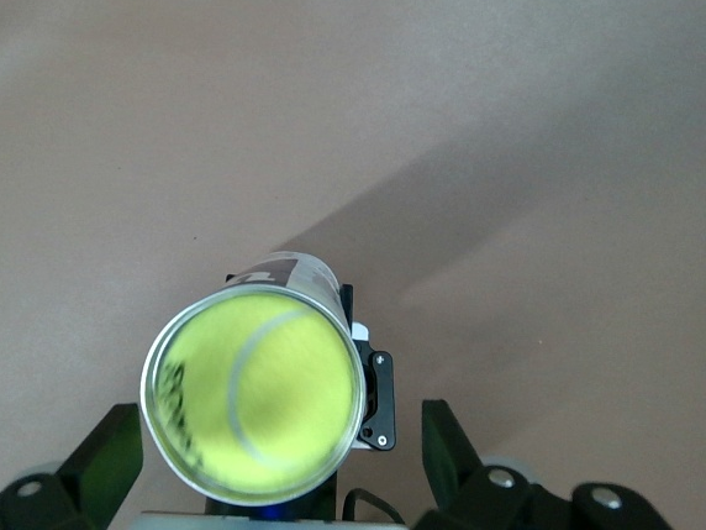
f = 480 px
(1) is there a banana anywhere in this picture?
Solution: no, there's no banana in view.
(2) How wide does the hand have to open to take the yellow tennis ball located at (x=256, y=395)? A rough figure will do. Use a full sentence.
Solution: The physical width of the yellow tennis ball located at (x=256, y=395) comes out to 66 mm.
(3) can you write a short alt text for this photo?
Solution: a wrist camera view of a yellow-green tennis ball in a round container above a plain beige surface.
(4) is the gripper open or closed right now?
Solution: it's open, with the two black fingers spread apart.
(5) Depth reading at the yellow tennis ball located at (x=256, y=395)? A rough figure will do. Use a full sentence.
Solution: Looking through the camera, the yellow tennis ball located at (x=256, y=395) is about 165 mm away.
